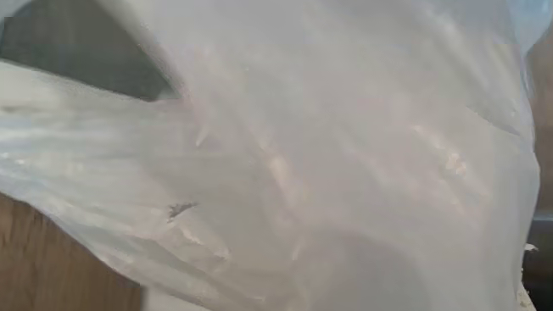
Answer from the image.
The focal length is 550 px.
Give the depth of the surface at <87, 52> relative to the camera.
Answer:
Seen from the camera, the surface at <87, 52> lies at a depth of 33.9 inches.
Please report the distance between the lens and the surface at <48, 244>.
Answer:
The surface at <48, 244> has a depth from the camera of 31.9 inches.
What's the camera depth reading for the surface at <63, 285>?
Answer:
The camera is separated from the surface at <63, 285> by 31.4 inches.
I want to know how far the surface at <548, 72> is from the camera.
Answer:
The distance between the lens and the surface at <548, 72> is 31.2 inches.
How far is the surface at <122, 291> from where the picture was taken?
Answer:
The surface at <122, 291> has a depth from the camera of 31.0 inches.
